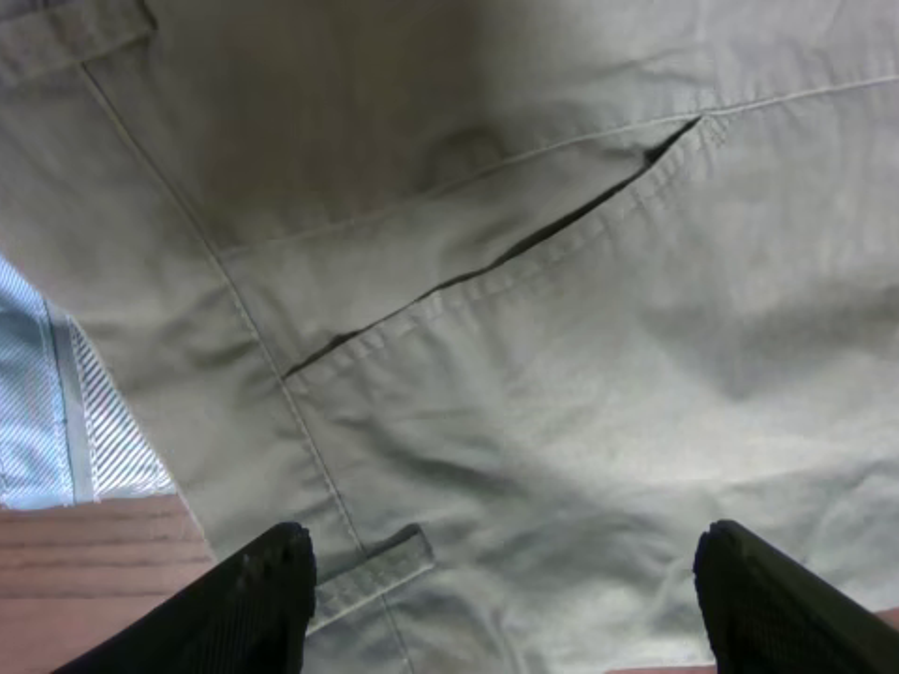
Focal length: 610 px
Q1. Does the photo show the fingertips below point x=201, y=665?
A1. No.

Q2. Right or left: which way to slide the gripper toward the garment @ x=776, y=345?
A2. Right.

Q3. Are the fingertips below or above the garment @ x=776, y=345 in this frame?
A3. Below.

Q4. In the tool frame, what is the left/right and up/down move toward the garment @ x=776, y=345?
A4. Right 10 cm, down 3 cm.

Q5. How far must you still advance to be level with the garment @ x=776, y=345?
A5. Approx. 13 cm.

